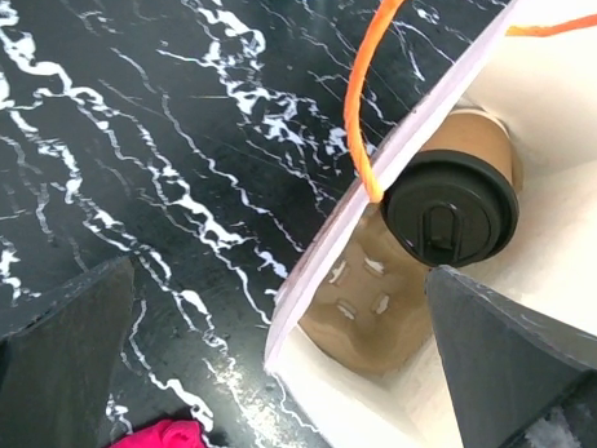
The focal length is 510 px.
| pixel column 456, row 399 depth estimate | 12.7 centimeters |
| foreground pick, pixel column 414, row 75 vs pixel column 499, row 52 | pixel column 499, row 52 |
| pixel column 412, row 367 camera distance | 37.5 centimeters |
